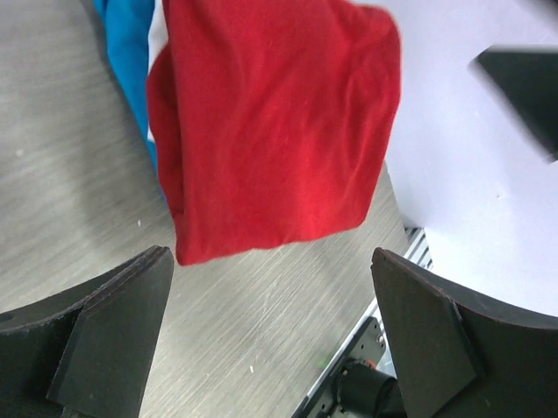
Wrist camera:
Q: Next, the distance between the point at (196, 29) and the point at (126, 102). Answer in centimetres.
A: 9.6 centimetres or so.
Q: How far is the point at (110, 59) located from the point at (487, 292) in centimetres?
A: I get 67.5 centimetres.
Q: Would you say the point at (110, 59) or the point at (487, 292) is farther from the camera?
A: The point at (487, 292) is further.
Q: depth from camera for the point at (196, 29)
Answer in centimetres.
A: Around 20.6 centimetres.
Q: Please verify whether the lens is less than 50 centimetres from the point at (126, 102). Answer yes or no.
A: Yes
Q: What's the depth to the point at (155, 381) in centimetres?
A: Approximately 28.5 centimetres.
